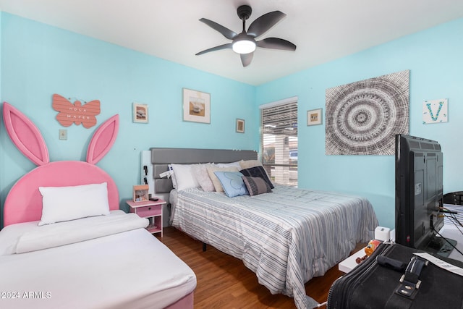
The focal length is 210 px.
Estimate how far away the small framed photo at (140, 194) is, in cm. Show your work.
Opposite edges: (140, 184), (140, 201)
Real span ~ 23.4 cm
Span in pixels = 201 - 184 = 17 px
Distance = focal length * real span / span in pixels = 210 * 23.4 / 17 = 289.1 cm
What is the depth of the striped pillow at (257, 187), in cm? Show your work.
Opposite edges: (242, 176), (271, 191)
Real span ~ 42.3 cm
Span in pixels = sqrt((271 - 242)**2 + (191 - 176)**2) = 33 px
Distance = focal length * real span / span in pixels = 210 * 42.3 / 33 = 269.2 cm
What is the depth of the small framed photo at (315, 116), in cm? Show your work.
Opposite edges: (314, 109), (314, 125)
Real span ~ 28.0 cm
Span in pixels = 125 - 109 = 16 px
Distance = focal length * real span / span in pixels = 210 * 28.0 / 16 = 367.5 cm
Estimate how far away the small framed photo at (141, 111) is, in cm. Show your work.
Opposite edges: (140, 103), (140, 123)
Real span ~ 28.9 cm
Span in pixels = 123 - 103 = 20 px
Distance = focal length * real span / span in pixels = 210 * 28.9 / 20 = 303.4 cm
